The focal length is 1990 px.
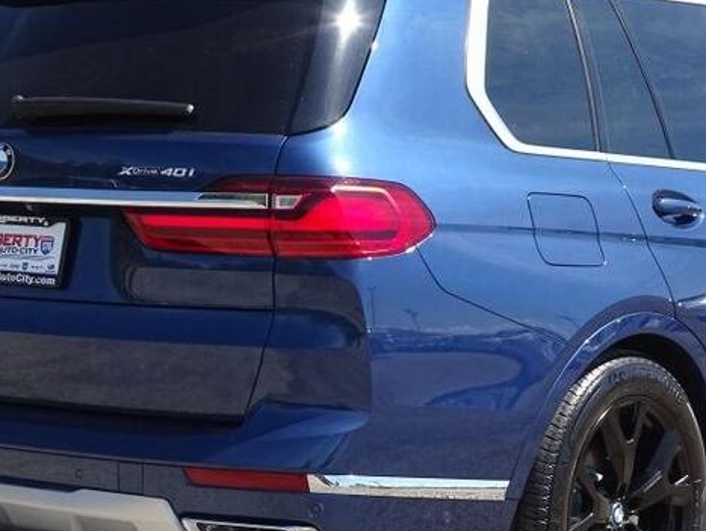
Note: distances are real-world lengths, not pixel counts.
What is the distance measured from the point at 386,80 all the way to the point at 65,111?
2.43ft

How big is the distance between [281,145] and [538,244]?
2.27 feet

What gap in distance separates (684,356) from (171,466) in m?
1.48

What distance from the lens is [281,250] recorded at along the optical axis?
425 centimetres

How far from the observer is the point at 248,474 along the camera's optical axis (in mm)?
4241

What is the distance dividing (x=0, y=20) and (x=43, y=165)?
617mm

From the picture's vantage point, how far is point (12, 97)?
4.77 m

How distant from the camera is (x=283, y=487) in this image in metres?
4.23

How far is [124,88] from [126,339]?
0.60m

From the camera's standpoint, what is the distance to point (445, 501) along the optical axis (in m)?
4.41

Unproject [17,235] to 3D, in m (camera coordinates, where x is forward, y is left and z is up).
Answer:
(4.60, 0.77, 0.07)

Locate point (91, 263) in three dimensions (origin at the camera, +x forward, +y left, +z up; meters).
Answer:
(4.47, 0.58, 0.00)

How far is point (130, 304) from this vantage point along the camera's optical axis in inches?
173

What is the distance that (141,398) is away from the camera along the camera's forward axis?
438 cm

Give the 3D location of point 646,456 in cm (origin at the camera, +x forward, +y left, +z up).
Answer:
(501, -74, -48)

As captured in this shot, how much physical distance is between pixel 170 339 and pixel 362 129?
62cm

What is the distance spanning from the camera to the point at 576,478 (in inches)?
187

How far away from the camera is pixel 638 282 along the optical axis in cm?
484
